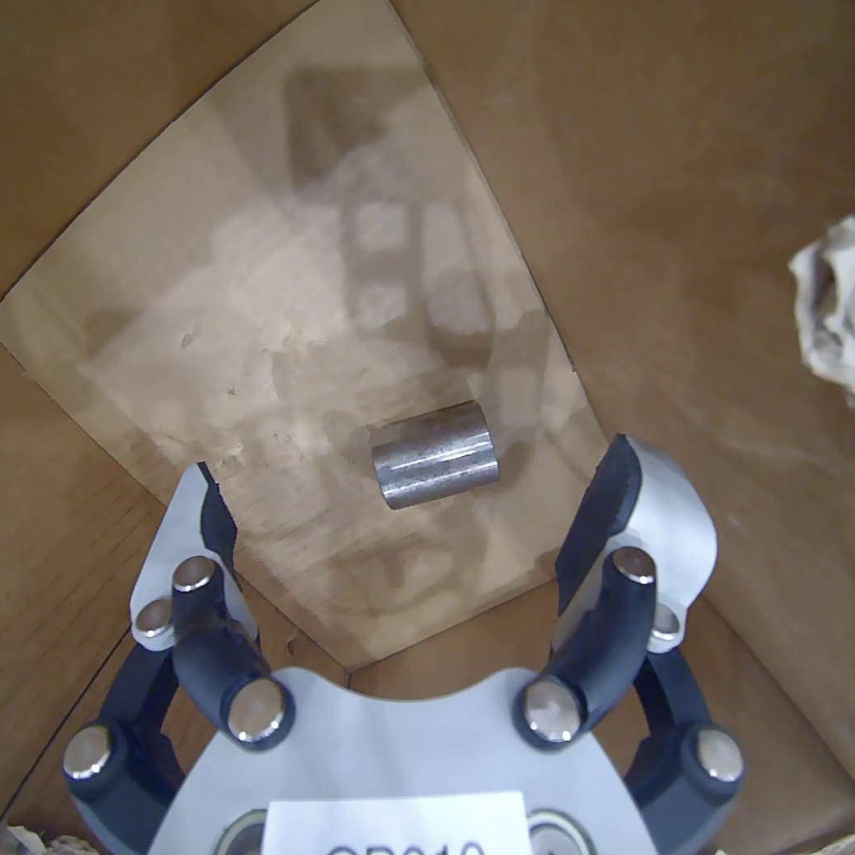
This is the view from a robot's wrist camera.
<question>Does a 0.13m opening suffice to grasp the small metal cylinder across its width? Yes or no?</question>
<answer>Yes</answer>
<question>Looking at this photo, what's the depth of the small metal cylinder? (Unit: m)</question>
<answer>About 0.184m</answer>
